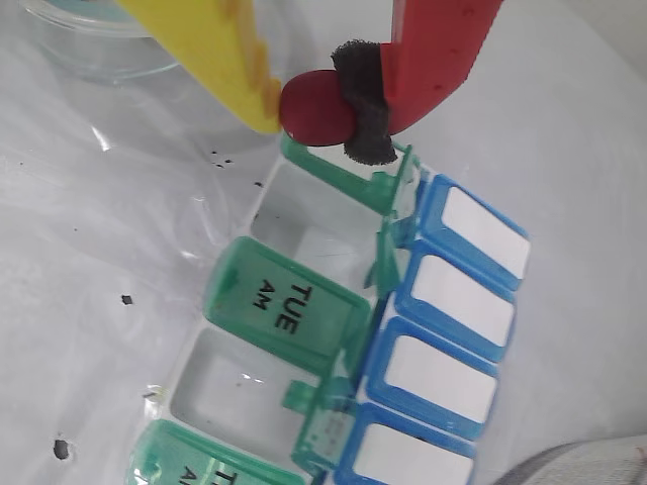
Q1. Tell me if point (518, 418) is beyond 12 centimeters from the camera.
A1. yes

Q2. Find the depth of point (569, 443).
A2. around 15.1 centimeters

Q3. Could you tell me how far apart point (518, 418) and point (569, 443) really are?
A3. around 2.8 centimeters

